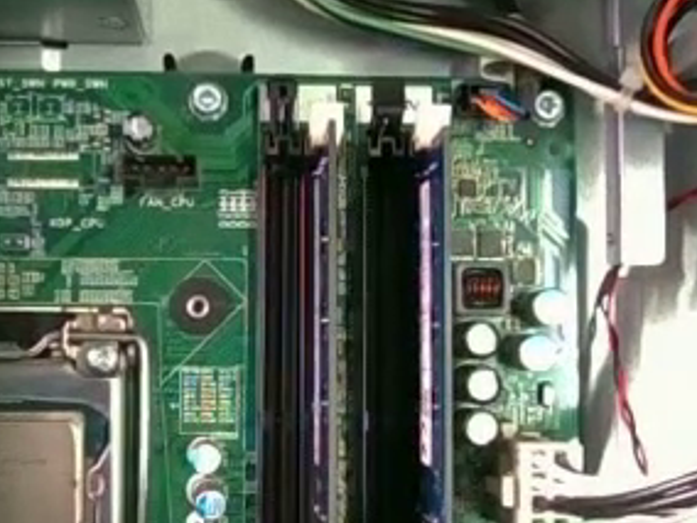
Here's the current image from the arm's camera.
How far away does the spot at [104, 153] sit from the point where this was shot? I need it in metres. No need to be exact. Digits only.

0.20

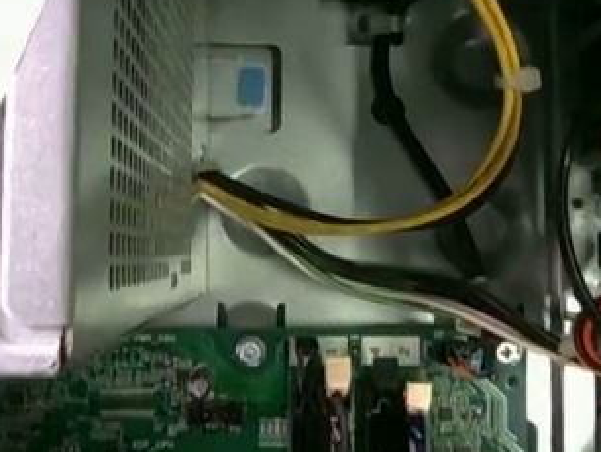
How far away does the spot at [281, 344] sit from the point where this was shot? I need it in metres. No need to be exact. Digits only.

0.22

